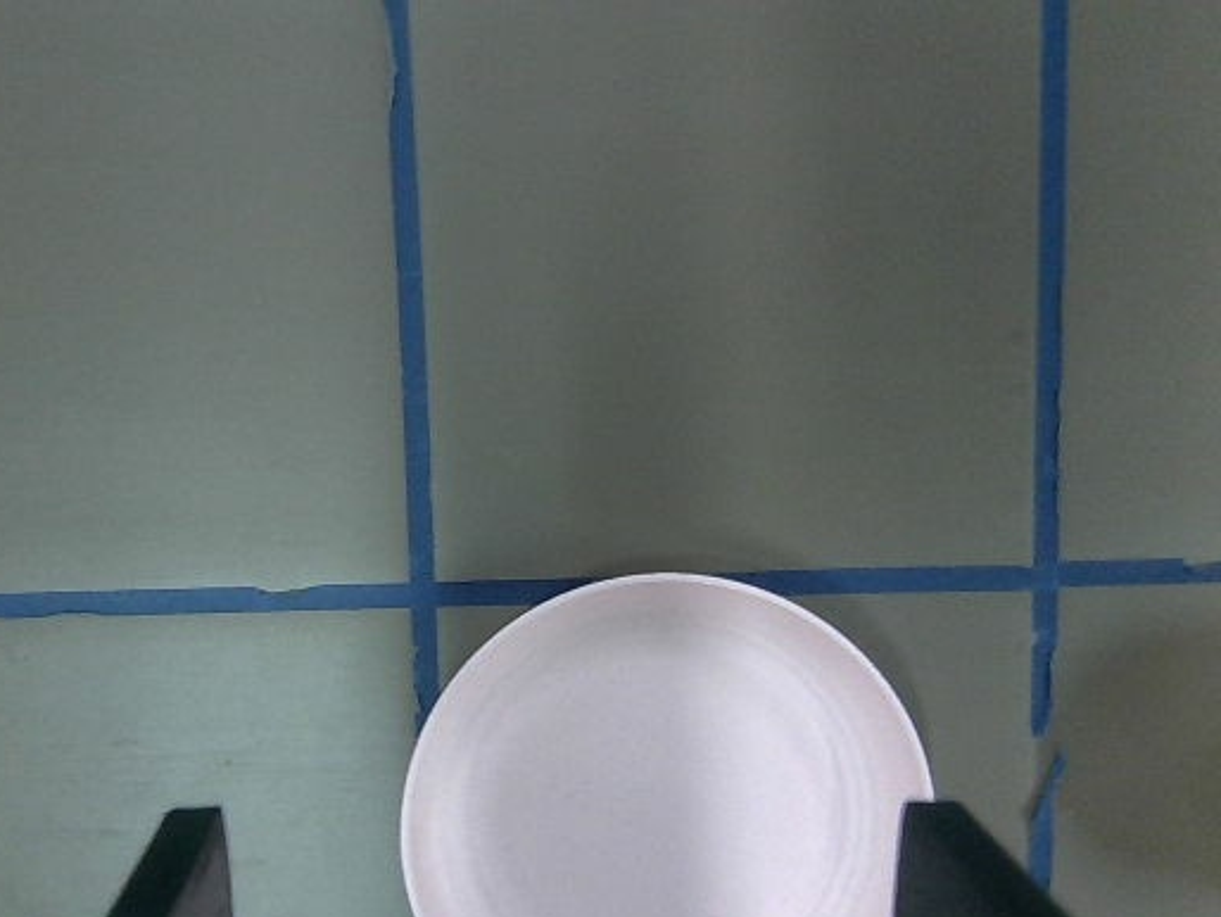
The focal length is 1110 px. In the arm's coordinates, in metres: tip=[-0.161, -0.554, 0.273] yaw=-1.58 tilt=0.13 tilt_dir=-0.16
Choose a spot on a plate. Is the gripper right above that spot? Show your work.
Plate: pixel (663, 778)
Where the gripper would land: (516, 620)
Offset right in the image ≈ 0.058 m
Offset up in the image ≈ -0.065 m
Image right, in the arm's axes = (cos(yaw), sin(yaw)) = (cos(-1.58), sin(-1.58)) = (-0.009, -1.000)
Image up, in the arm's axes = (-sin(yaw), cos(yaw)) = (1.000, -0.009)
Move = offset right · image right + offset up · image up = 0.058 · (-0.009, -1.000) + (-0.065) · (1.000, -0.009) = (-0.066, -0.057) m
Target = tip + move = (-0.161, -0.554) + (-0.066, -0.057) = (-0.227, -0.611) m
Length of the move = √((-0.066)² + (-0.057)²) = 0.087 m
Lined up (within 0.02 m)? 0.087 ≥ 0.02, so no
